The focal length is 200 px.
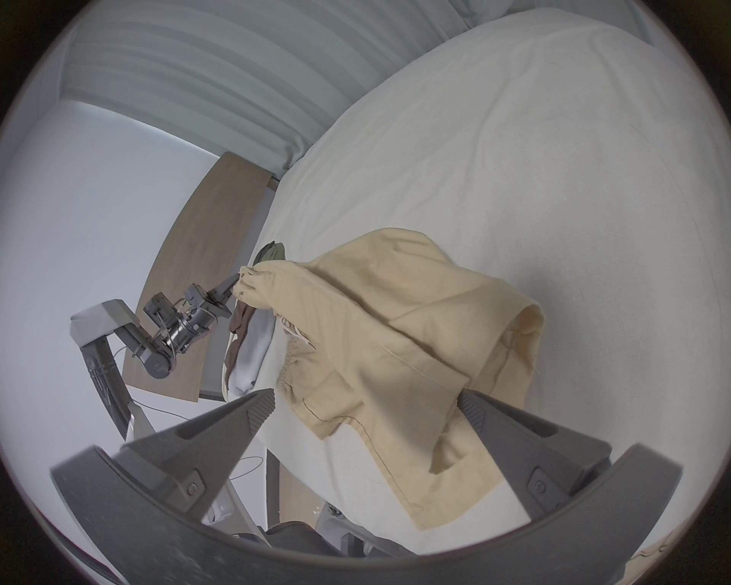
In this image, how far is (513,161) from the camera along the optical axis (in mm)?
157

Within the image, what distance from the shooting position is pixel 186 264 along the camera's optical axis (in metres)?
0.788

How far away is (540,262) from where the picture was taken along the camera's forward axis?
127 millimetres

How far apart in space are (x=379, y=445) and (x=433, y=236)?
0.239 metres

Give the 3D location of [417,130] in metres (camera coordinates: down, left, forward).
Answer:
(-0.312, -0.101, 0.308)

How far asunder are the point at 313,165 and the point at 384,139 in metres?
0.504

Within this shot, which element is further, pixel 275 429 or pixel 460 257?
pixel 275 429

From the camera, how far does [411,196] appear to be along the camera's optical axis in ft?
0.844

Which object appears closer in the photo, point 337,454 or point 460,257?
point 460,257

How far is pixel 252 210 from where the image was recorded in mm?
1098

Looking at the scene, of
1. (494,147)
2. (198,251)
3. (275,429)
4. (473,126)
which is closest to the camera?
(494,147)

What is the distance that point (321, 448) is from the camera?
0.234 metres

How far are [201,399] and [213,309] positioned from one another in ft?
2.526

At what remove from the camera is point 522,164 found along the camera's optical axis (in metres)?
0.149

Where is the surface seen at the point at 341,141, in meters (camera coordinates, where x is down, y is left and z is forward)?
(-0.560, 0.087, 0.621)

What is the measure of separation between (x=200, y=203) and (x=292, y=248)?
89.2 centimetres

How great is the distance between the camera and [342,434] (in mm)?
220

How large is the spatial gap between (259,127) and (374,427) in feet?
4.963

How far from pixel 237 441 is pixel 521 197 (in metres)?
0.265

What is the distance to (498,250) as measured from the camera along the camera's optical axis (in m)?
0.156

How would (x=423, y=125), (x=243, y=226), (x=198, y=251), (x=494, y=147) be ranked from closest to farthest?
(x=494, y=147), (x=423, y=125), (x=198, y=251), (x=243, y=226)

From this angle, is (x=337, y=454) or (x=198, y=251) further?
(x=198, y=251)

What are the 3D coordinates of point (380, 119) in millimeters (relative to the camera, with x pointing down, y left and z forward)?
(-499, -44, 458)
